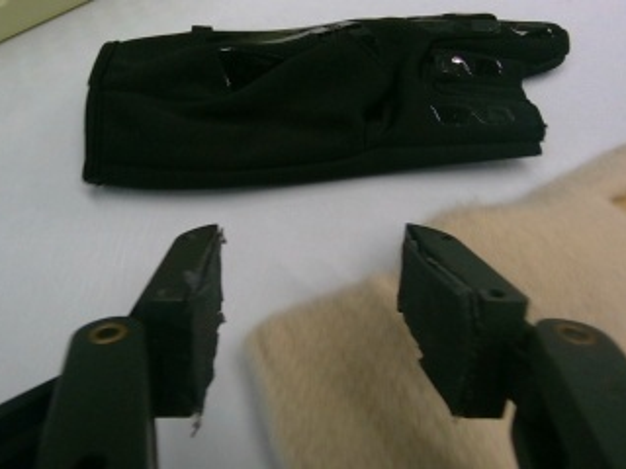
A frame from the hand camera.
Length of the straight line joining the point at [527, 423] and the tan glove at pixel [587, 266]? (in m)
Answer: Approximately 0.079 meters.
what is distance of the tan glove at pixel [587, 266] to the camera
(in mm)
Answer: Approximately 129 millimeters.
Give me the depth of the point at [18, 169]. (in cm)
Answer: Approximately 16.7 centimeters.
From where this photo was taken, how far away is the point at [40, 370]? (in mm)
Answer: Approximately 128 millimeters.
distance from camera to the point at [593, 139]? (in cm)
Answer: Approximately 19.5 centimeters.
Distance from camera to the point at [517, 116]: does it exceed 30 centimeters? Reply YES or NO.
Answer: NO.
